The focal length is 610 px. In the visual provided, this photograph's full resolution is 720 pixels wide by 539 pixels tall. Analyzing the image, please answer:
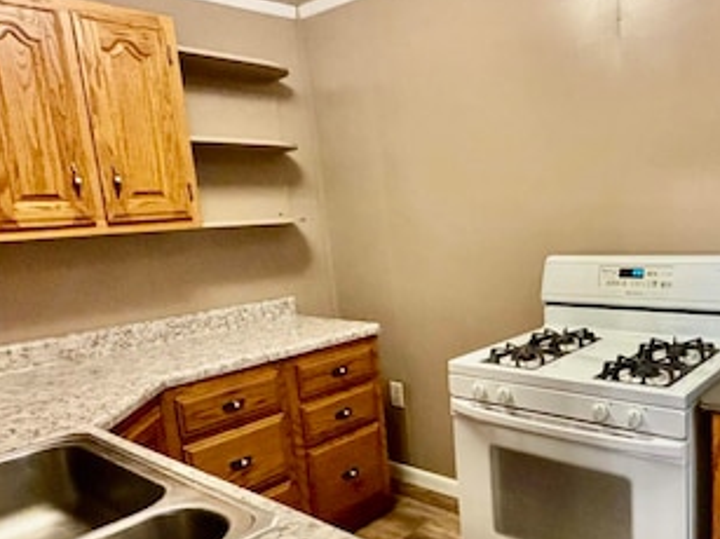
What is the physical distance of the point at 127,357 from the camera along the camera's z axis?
2.58 meters

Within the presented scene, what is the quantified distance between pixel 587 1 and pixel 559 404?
142cm

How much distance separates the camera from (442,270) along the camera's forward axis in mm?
2742

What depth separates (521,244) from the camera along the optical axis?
94.4 inches

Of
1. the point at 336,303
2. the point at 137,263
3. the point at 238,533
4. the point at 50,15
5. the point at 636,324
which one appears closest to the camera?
the point at 238,533

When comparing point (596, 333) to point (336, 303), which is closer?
point (596, 333)

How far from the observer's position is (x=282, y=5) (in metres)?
3.19

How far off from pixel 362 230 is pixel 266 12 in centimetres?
109

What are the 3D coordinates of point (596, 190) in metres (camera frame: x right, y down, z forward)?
(0.87, -0.29, 2.12)

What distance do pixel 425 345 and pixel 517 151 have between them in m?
1.02

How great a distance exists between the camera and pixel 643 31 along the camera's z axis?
193cm

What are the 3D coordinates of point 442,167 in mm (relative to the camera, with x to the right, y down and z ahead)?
(381, -432, 2663)

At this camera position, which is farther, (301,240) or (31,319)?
(301,240)

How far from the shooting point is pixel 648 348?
5.39ft

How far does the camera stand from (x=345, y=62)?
119 inches

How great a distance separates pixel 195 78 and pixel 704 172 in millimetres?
2151

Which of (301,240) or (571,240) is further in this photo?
(301,240)

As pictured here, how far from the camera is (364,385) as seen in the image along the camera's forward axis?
2.72m

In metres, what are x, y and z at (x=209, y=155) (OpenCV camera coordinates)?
(-0.60, -0.48, 2.96)

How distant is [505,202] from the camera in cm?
244

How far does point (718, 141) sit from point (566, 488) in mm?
1181

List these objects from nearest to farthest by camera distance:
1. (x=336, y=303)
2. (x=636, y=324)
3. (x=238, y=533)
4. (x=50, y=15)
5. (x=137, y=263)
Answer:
(x=238, y=533)
(x=636, y=324)
(x=50, y=15)
(x=137, y=263)
(x=336, y=303)

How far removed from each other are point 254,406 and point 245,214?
102 centimetres
